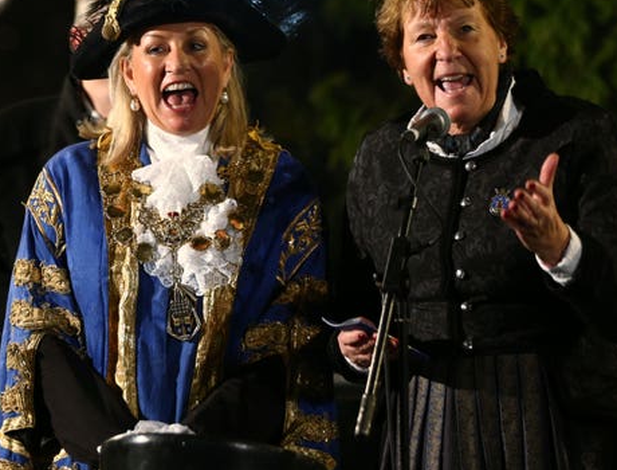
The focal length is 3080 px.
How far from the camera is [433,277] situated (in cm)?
751

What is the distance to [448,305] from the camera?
24.3ft

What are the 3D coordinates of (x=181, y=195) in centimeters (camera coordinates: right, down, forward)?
(-33, -10, 793)

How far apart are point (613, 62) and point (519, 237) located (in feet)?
30.3

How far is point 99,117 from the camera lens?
981 cm

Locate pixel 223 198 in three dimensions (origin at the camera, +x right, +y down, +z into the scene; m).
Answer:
(-0.22, -0.10, 8.00)

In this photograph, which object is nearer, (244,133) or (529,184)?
(529,184)

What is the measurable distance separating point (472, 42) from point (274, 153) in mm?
830

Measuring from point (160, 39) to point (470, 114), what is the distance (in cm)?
86

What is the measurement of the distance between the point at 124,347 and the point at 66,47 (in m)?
18.2

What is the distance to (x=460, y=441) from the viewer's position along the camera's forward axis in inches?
284

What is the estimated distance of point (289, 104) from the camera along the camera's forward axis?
1972 centimetres

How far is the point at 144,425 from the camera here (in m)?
7.37

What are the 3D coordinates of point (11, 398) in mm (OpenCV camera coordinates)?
(-751, 412, 7782)

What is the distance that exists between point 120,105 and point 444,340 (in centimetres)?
125

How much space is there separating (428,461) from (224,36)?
1458mm

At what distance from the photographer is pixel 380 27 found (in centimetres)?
796

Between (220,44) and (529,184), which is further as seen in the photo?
(220,44)

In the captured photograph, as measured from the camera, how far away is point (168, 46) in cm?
794

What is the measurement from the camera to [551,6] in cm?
1620
